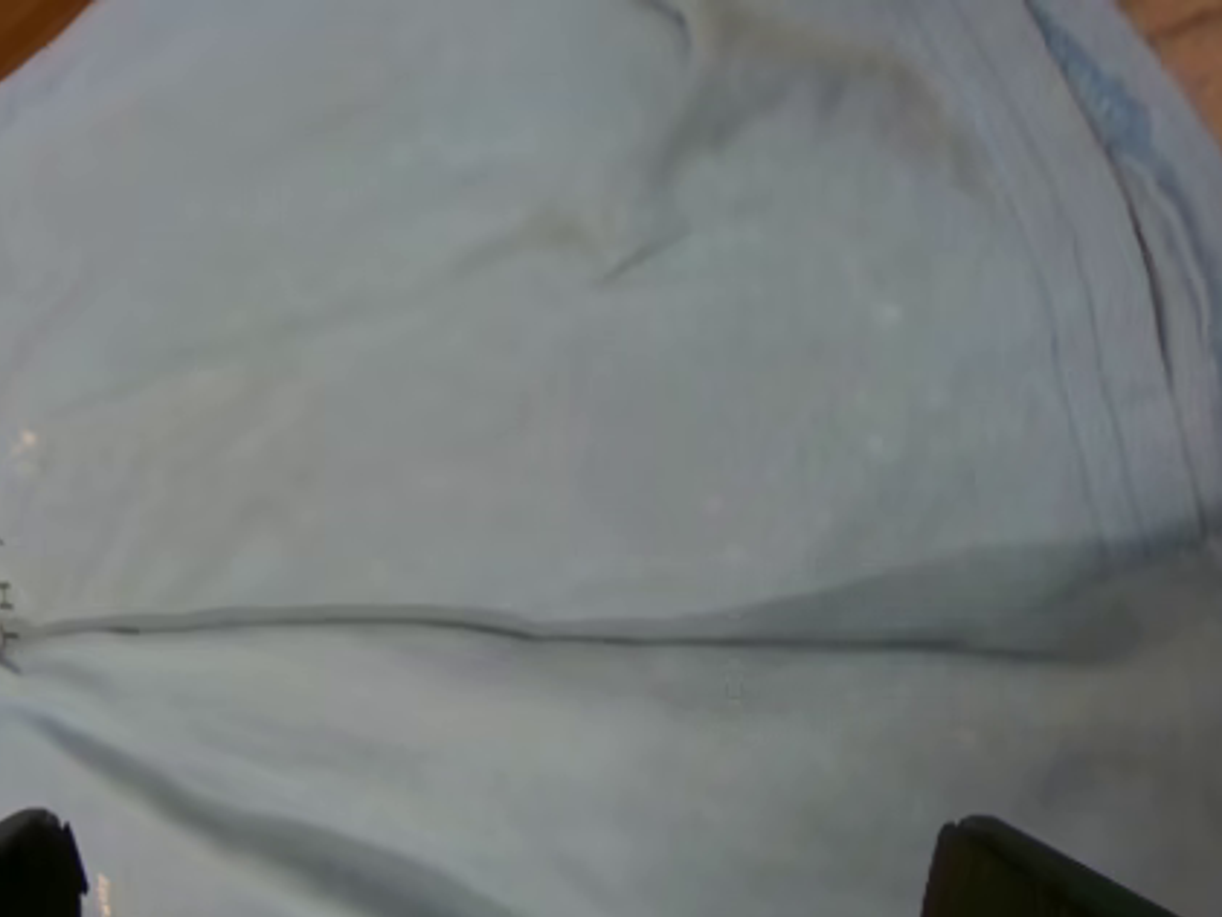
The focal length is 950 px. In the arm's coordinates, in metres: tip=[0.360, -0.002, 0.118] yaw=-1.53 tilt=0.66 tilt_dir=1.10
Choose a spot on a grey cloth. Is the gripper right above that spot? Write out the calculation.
Grey cloth: pixel (573, 425)
Spot straight below the gripper: (841, 622)
Gap right in the picture ≈ -0.067 m
Gap up in the picture ≈ 0.041 m
Picture right, in the arm's axes = (cos(yaw), sin(yaw)) = (cos(-1.53), sin(-1.53)) = (0.041, -0.999)
Picture up, in the arm's axes = (-sin(yaw), cos(yaw)) = (0.999, 0.041)
Move = gap right * picture right + gap up * picture up = -0.067 * (0.041, -0.999) + 0.041 * (0.999, 0.041) = (0.038, 0.069) m
New position = tip + move = (0.360, -0.002) + (0.038, 0.069) = (0.398, 0.067) m
Distance to move = sqrt(0.038^2 + 0.069^2) = 0.079 m
Lined up (within 0.02 m)? 0.079 >= 0.02, so no
